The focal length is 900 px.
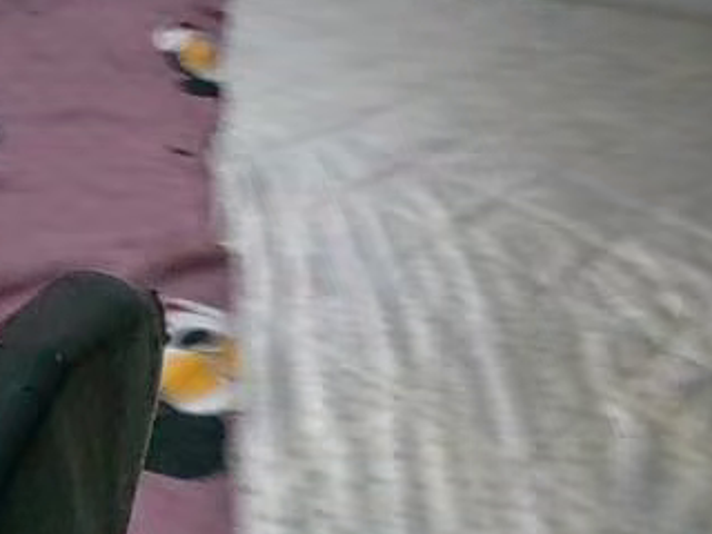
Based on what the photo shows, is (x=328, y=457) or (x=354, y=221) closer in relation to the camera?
(x=328, y=457)

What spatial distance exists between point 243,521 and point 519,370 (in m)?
0.212

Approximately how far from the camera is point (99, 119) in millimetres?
735

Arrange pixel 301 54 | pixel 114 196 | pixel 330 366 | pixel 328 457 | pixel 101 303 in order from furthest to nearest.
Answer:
pixel 301 54
pixel 114 196
pixel 330 366
pixel 328 457
pixel 101 303

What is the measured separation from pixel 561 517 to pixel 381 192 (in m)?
0.350

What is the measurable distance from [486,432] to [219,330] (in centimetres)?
16.4

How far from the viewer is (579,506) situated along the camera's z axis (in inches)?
18.86

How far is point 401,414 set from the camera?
520 millimetres

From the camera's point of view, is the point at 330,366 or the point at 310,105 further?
the point at 310,105

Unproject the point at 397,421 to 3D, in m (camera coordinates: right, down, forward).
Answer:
(0.024, 0.088, 0.516)

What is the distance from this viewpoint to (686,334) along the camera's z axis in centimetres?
63.4

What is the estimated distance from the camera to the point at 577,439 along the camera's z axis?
524mm

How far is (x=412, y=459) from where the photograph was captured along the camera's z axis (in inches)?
19.35

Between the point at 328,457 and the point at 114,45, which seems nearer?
the point at 328,457

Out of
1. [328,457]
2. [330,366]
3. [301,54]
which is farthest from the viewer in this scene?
[301,54]

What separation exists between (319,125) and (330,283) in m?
0.261

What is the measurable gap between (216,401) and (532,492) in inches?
6.87

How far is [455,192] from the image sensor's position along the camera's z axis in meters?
0.769

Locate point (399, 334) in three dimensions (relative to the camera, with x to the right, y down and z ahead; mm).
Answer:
(28, 44, 584)

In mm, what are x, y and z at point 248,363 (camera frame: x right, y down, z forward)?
(-63, 57, 539)

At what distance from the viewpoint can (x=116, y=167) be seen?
667 millimetres

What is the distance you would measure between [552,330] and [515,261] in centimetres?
8.7

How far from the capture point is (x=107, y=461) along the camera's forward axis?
0.087 metres
